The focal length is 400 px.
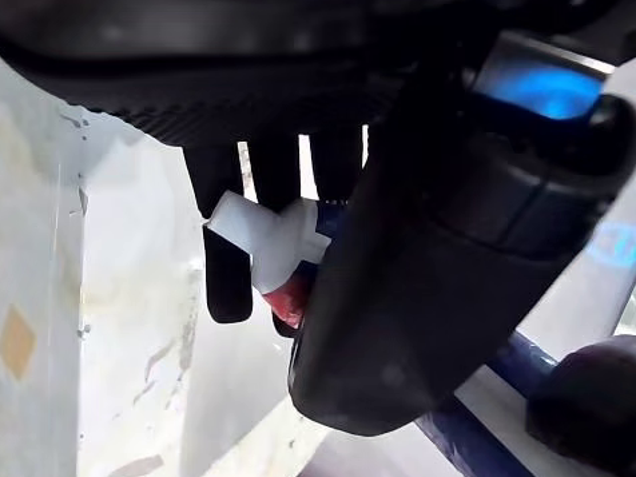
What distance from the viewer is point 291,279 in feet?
0.308

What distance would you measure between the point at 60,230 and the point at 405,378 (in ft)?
0.546

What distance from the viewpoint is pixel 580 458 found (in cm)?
7.5

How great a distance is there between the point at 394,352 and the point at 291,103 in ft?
0.149

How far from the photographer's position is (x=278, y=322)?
4.73 inches

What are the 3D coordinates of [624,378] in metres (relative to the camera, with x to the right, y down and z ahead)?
(0.056, 0.026, 0.073)

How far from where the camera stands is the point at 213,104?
7.0cm

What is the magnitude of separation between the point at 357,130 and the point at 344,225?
6.8 cm

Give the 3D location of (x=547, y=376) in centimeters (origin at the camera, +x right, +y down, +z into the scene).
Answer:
(5.0, 3.0, 8.8)

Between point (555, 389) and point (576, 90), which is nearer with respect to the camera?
point (576, 90)

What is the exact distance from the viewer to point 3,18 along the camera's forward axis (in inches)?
1.96

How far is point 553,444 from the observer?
0.077 metres

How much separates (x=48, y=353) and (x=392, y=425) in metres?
0.184

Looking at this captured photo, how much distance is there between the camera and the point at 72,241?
6.81 inches

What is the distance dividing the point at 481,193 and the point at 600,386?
0.056 metres

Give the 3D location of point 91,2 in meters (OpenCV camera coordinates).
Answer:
(-0.025, -0.026, 0.046)

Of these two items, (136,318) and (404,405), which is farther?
(136,318)

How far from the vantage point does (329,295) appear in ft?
0.209

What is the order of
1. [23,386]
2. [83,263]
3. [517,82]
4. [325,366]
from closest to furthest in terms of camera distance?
[517,82], [325,366], [83,263], [23,386]

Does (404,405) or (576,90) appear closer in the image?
(576,90)

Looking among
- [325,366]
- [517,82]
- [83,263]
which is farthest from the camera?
[83,263]

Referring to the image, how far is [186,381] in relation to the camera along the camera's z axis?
0.272 metres

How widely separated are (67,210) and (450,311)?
0.557 feet
